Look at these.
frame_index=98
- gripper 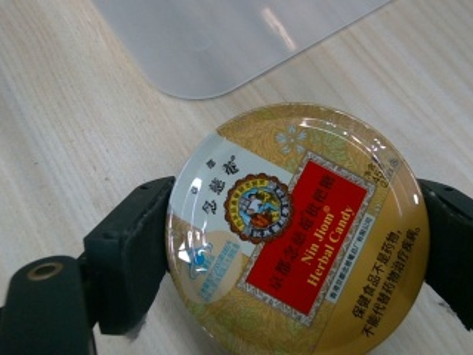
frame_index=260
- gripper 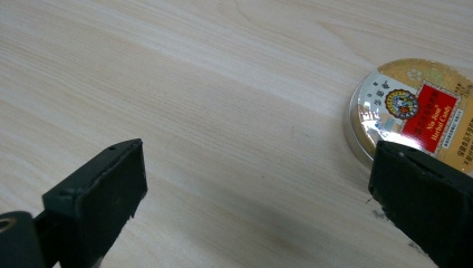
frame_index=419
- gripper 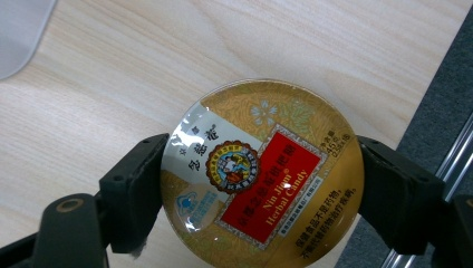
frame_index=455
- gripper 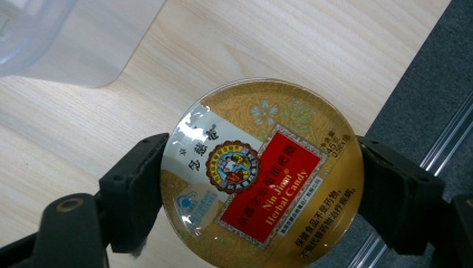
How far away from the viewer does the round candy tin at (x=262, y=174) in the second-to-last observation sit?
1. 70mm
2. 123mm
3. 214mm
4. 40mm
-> 1
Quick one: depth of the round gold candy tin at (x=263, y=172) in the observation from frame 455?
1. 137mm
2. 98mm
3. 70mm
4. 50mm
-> 3
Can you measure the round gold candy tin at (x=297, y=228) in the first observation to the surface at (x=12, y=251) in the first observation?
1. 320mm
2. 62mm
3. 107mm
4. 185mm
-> 3
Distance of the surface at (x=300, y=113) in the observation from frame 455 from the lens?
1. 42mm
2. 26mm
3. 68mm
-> 3
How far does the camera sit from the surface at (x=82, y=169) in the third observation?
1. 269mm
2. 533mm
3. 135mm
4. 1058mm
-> 3
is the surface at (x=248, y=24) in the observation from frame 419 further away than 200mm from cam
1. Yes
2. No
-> 2
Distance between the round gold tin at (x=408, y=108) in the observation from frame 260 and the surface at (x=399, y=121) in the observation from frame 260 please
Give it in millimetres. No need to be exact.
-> 10mm
